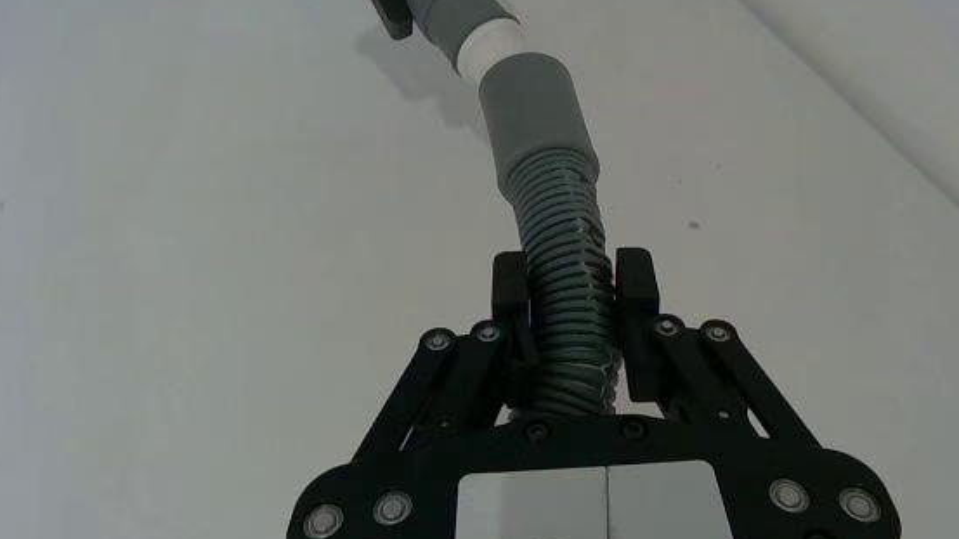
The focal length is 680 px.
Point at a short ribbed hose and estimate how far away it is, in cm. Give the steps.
Location: (552, 189)
Endpoints: (532, 285), (611, 277)
Apparent size = √((611 - 532)² + (285 - 277)²) = 79 px
Actual size ≈ 1.9 cm
Depth = focal length × actual size / apparent size = 680 × 1.9 / 79 = 16.4 cm
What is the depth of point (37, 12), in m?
0.35
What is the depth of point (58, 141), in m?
0.30
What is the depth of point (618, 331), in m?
0.16
